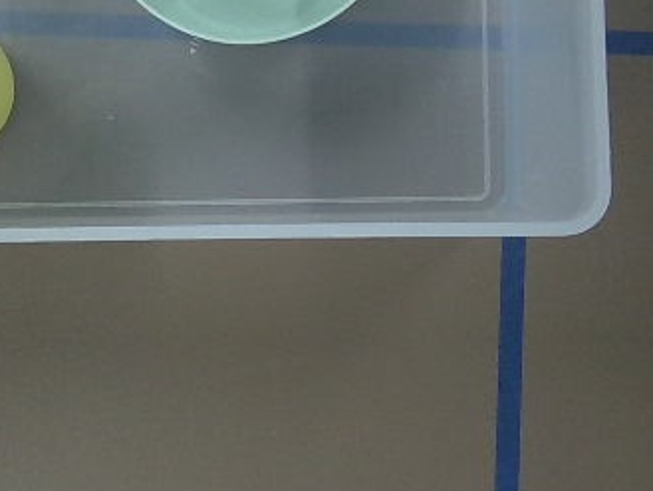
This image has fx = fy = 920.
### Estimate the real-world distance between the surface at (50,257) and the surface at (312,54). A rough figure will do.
14 centimetres

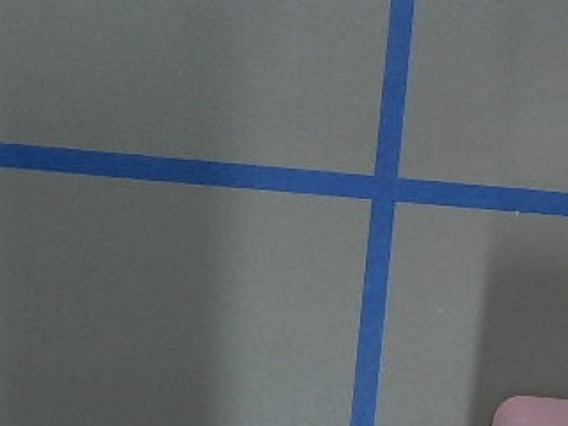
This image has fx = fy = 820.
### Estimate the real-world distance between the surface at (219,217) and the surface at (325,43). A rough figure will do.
8 centimetres

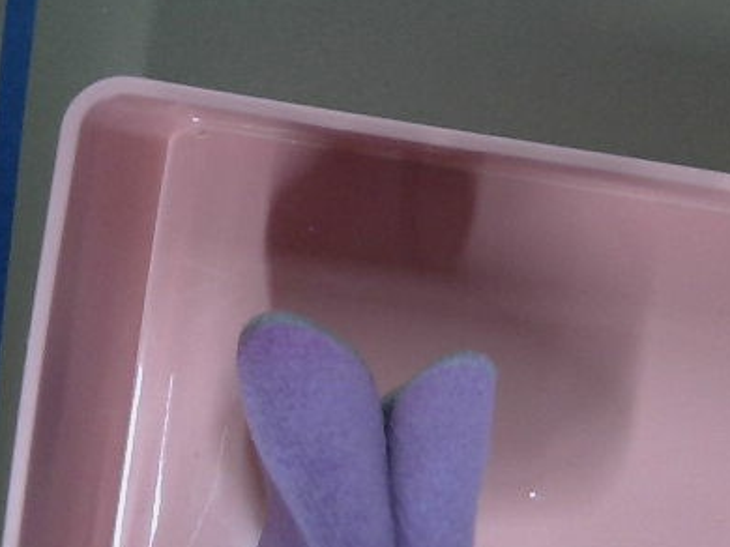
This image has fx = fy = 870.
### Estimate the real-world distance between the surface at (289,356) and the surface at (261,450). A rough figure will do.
2 centimetres

